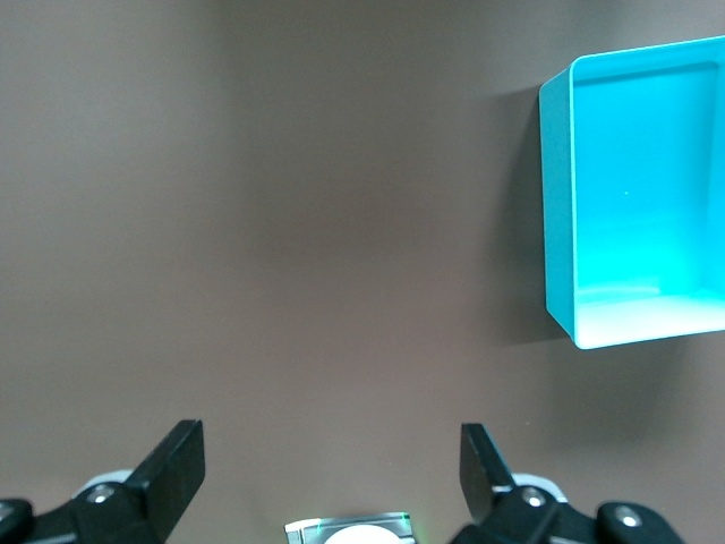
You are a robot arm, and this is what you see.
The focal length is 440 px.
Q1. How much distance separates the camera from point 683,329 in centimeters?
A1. The camera depth at point 683,329 is 51.6 cm.

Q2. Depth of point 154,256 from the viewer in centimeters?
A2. Along the camera's viewing axis, point 154,256 is 57.3 cm out.

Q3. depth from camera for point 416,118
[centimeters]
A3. The distance between the camera and point 416,118 comes out to 54.2 cm.

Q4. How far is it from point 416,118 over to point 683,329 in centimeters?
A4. The straight-line distance between point 416,118 and point 683,329 is 40.8 cm.

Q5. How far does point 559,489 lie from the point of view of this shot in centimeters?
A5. From where the picture was taken, point 559,489 is about 68.7 cm away.

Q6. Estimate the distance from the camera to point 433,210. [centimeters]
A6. In camera coordinates, point 433,210 has a depth of 57.1 cm.

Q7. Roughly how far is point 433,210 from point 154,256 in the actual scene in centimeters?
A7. The vector from point 433,210 to point 154,256 has a length of 37.0 cm.

